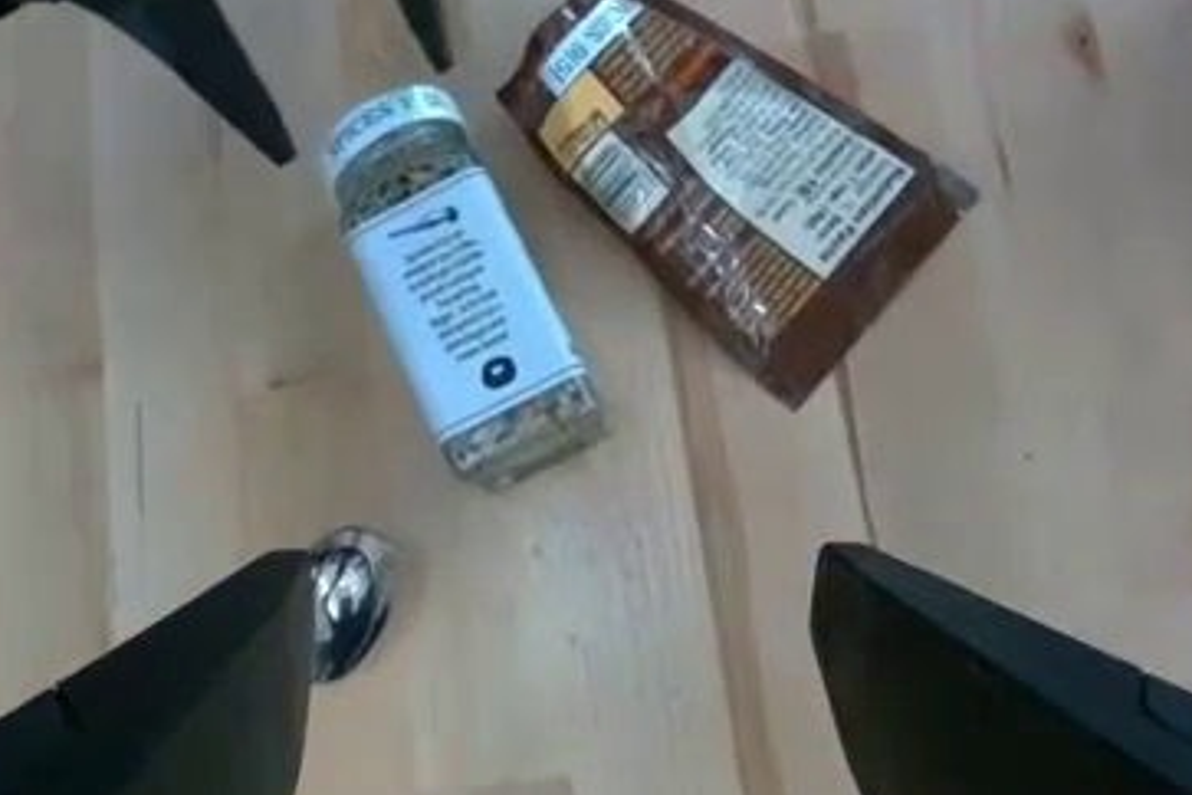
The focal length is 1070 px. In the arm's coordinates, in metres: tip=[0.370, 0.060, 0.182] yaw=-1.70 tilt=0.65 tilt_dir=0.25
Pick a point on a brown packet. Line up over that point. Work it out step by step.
Brown packet: pixel (779, 205)
Going straight down, the gripper lands at: (717, 649)
Gap right in the picture ≈ 0.024 m
Gap up in the picture ≈ 0.122 m
Picture right, in the arm's axes = (cos(yaw), sin(yaw)) = (cos(-1.70), sin(-1.70)) = (-0.129, -0.992)
Picture up, in the arm's axes = (-sin(yaw), cos(yaw)) = (0.992, -0.129)
Move = gap right * picture right + gap up * picture up = 0.024 * (-0.129, -0.992) + 0.122 * (0.992, -0.129) = (0.118, -0.040) m
New position = tip + move = (0.370, 0.060) + (0.118, -0.040) = (0.488, 0.020) m
Length of the move = sqrt(0.118^2 + (-0.040)^2) = 0.125 m
Lined up before moving (within 0.02 m)? 0.125 >= 0.02, so no
